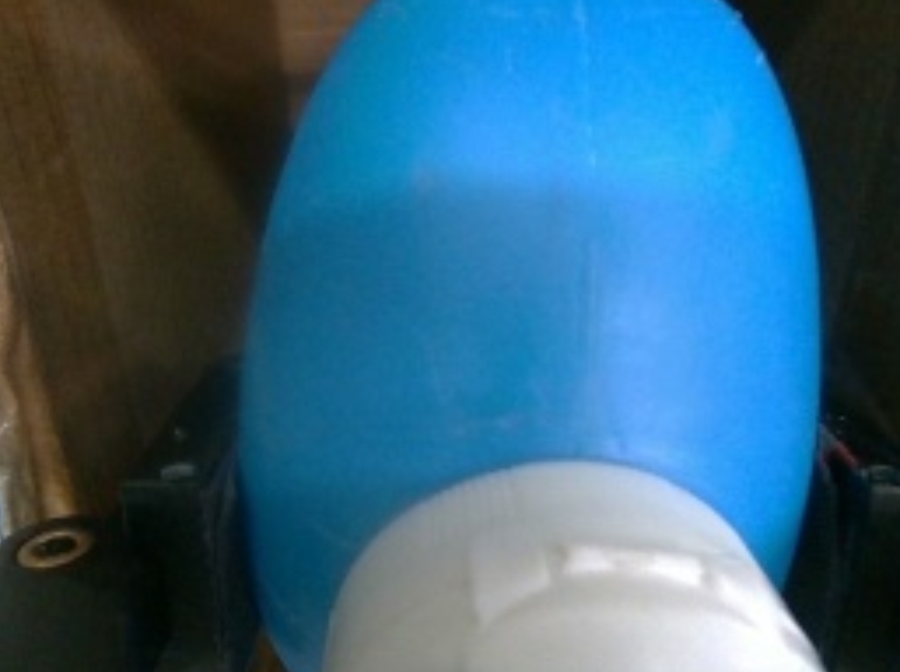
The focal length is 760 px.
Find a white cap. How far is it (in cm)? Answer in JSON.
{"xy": [565, 635], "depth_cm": 5.0}
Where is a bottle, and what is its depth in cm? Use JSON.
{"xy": [530, 390], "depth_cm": 6.3}
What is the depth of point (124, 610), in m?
0.059
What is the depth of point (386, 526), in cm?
6.5
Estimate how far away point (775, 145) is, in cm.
6.8
